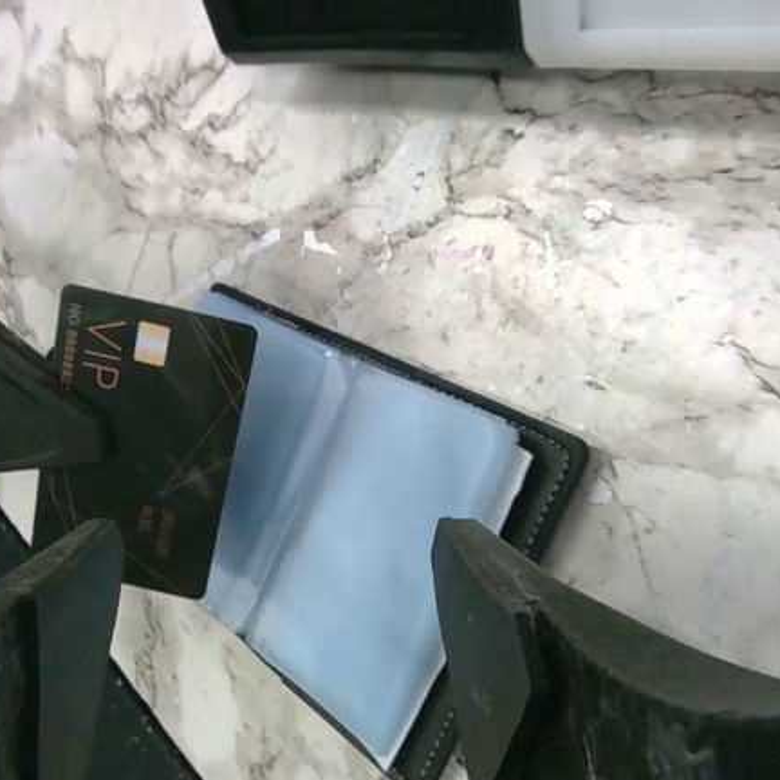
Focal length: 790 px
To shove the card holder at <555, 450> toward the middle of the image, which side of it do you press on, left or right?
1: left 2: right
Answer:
2
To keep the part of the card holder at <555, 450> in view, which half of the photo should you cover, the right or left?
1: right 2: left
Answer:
2
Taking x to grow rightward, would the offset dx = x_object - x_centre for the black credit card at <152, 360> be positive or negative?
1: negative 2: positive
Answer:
1
